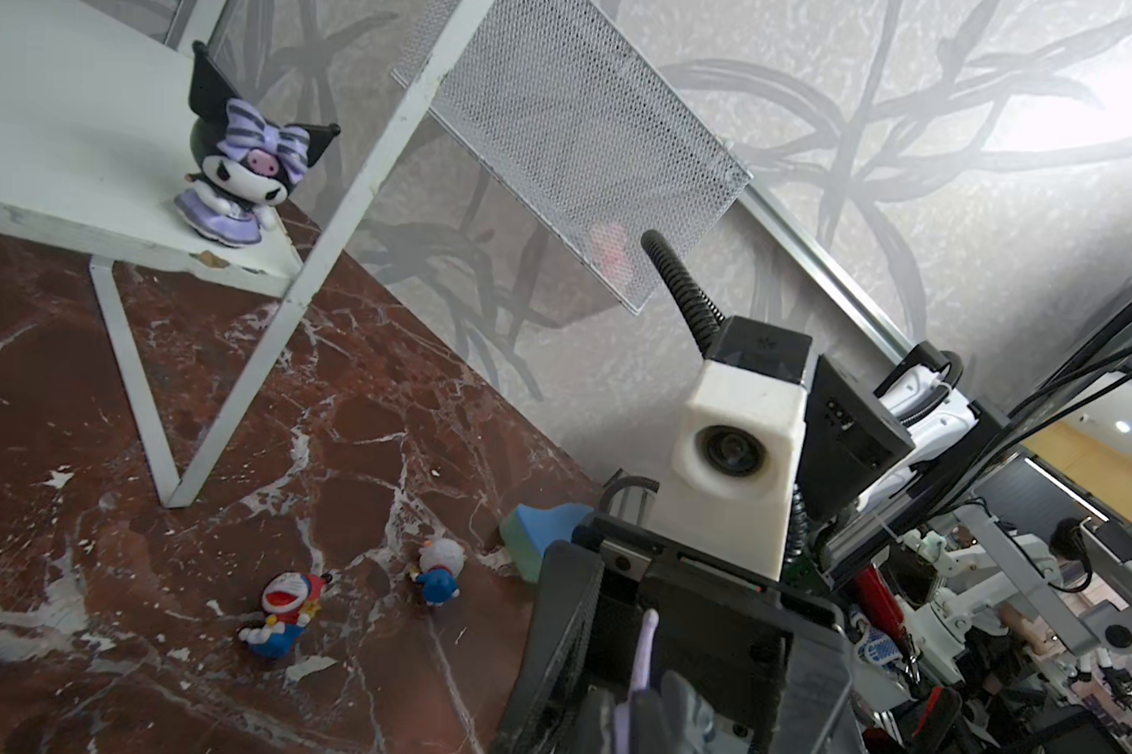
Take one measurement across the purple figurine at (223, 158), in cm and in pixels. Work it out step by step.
Actual size ≈ 5.4 cm
Edge pixels: (185, 221), (254, 108)
Size in pixels = sqrt((254 - 185)^2 + (221 - 108)^2) = 132 px
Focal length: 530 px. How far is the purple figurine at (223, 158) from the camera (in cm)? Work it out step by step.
Distance from the camera = focal length * actual size / size in pixels = 530 * 5.4 / 132 = 21.7 cm
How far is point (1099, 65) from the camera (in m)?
0.550
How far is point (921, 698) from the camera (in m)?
0.807
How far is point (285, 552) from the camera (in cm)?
33.9
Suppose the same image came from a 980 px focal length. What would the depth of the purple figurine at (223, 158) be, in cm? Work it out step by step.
Distance from the camera = focal length * actual size / size in pixels = 980 * 5.4 / 132 = 40.1 cm
